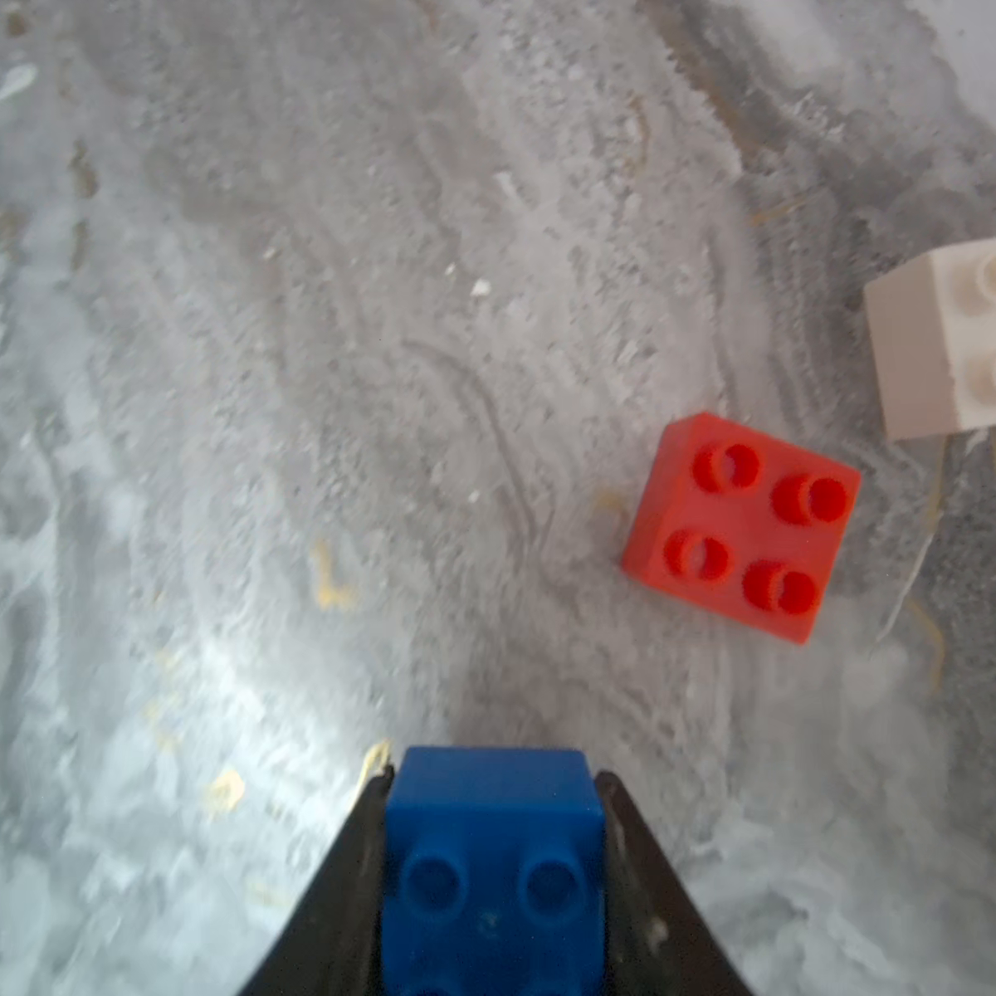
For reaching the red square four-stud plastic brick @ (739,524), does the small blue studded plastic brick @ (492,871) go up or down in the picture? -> Up
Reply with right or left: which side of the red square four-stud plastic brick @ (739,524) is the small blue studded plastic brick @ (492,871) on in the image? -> Left
